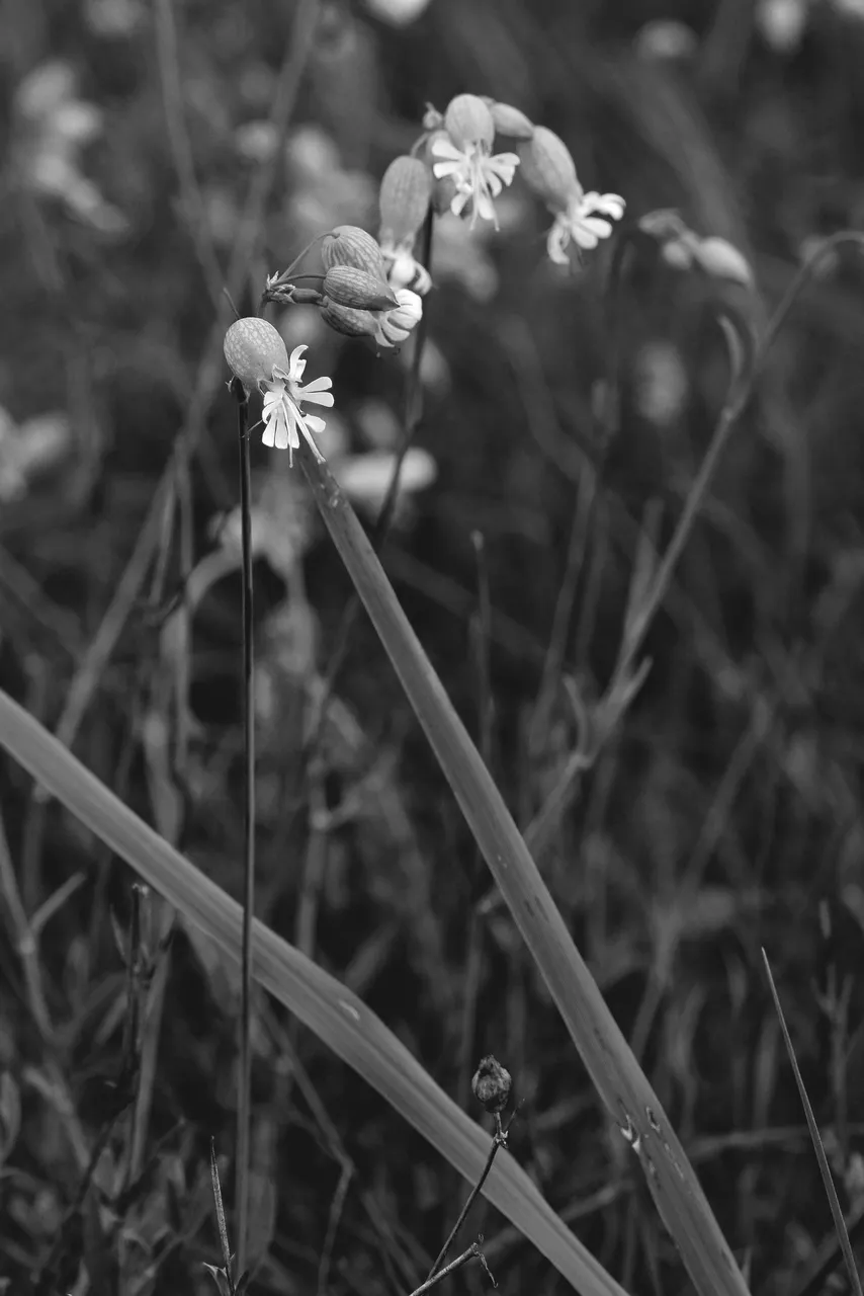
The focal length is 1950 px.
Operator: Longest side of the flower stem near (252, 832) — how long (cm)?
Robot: ~15.5 centimetres
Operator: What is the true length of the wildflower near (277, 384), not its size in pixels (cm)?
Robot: ~2.6 centimetres
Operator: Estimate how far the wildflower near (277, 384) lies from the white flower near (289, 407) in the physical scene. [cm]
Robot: ~0.4 centimetres
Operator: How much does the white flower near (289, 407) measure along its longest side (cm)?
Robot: ~1.9 centimetres
